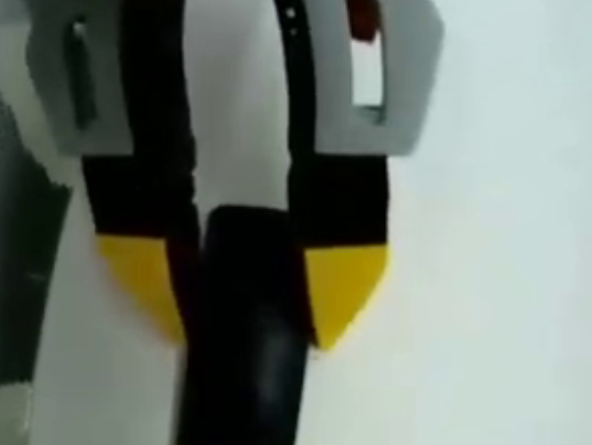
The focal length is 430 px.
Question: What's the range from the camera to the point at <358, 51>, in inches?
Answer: 6.9 in.

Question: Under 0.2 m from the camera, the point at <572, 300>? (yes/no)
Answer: Yes.

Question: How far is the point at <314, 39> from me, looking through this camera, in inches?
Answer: 3.1 in.

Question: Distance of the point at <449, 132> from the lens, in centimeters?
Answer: 16.4 cm.

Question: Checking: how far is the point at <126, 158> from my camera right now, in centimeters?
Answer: 9.8 cm.

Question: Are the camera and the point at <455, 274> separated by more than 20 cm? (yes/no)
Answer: No.

